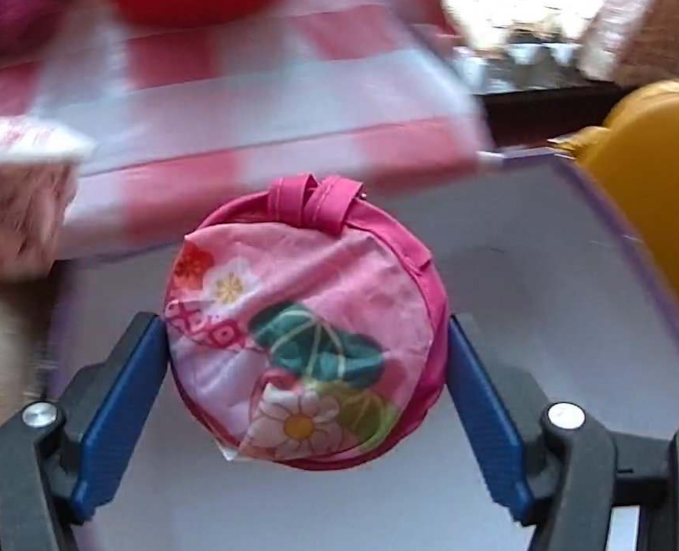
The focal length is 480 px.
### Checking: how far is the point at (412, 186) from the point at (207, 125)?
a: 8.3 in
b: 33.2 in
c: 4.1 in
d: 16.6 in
c

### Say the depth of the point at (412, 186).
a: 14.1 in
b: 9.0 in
b

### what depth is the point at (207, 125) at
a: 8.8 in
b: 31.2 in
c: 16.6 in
a

